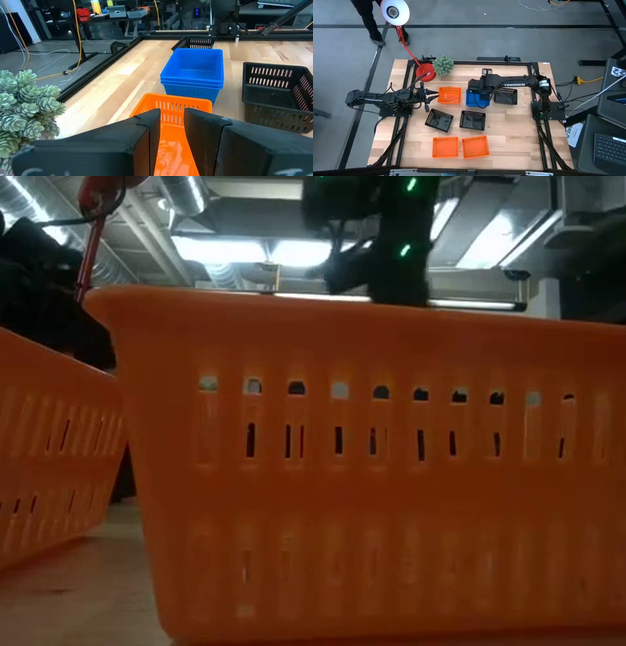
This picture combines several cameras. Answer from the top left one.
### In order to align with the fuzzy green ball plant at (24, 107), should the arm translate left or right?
Easy: left.

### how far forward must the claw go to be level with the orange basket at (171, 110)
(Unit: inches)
Roughly 6.9 in ahead of the tips.

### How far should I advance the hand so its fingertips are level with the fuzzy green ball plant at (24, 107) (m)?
Roughly 0.075 m.

